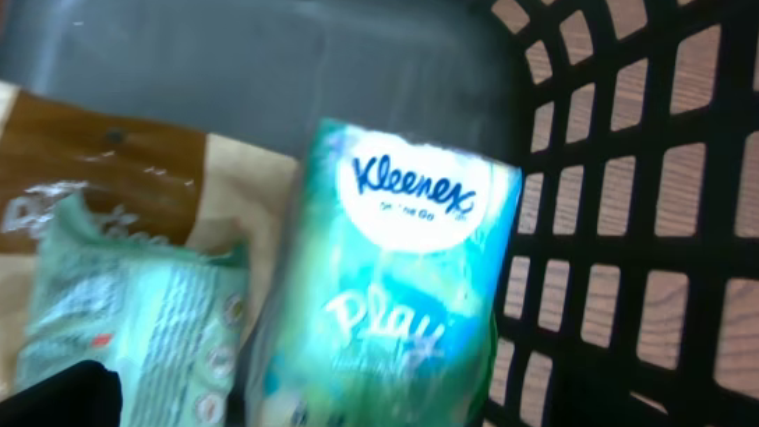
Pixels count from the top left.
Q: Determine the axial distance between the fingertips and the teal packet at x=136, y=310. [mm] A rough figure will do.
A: 54
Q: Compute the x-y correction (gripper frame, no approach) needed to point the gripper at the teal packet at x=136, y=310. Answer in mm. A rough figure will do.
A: 65 to the left, 20 down
